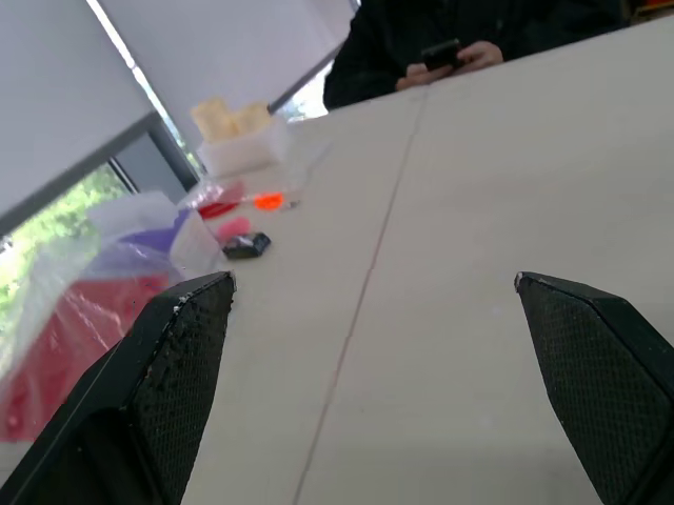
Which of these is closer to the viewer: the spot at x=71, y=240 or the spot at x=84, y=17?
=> the spot at x=71, y=240
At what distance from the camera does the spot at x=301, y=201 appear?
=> 487 mm
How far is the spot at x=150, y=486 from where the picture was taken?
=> 61 mm
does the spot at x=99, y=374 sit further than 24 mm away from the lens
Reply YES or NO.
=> YES
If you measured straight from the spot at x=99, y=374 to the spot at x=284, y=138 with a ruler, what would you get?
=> 610 mm
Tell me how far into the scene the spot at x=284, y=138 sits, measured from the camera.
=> 637 mm
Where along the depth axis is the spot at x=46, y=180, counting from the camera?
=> 638 mm
